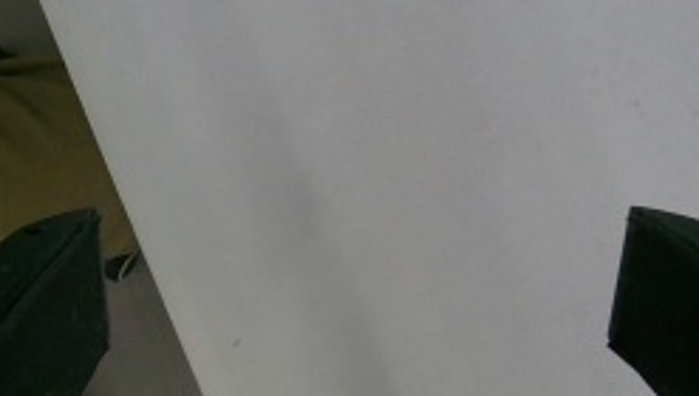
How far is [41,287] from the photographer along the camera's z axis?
0.07m

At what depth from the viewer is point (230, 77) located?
236 millimetres

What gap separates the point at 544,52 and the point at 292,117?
0.335 ft

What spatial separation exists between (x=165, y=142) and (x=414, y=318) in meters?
0.12

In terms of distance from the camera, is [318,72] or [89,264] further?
[318,72]

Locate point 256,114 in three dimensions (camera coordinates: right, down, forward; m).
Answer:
(-0.036, -0.032, 0.236)

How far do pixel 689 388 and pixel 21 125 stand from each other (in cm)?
35.3

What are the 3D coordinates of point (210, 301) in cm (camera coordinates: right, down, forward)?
(-5.3, 4.0, 23.2)

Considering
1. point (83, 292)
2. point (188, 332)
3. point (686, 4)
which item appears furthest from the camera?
point (686, 4)

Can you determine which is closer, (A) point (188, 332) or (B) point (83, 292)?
(B) point (83, 292)

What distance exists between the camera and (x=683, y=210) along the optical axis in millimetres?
251

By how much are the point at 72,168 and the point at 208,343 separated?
16.8 cm

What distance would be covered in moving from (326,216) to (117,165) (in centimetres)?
8.3

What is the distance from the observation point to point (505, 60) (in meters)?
0.25

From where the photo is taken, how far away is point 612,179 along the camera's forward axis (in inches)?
9.78

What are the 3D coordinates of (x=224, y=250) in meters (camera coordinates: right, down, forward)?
(-0.048, 0.020, 0.233)

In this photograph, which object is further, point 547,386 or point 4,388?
point 547,386

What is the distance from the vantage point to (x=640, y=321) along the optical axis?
0.09 meters

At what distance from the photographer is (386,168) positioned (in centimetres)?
24.0

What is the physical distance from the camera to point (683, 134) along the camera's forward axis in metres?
0.25

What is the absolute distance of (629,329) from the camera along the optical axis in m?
0.10

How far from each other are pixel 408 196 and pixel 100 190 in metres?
0.20

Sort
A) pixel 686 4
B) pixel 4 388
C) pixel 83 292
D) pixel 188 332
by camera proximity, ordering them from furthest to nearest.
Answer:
pixel 686 4, pixel 188 332, pixel 83 292, pixel 4 388
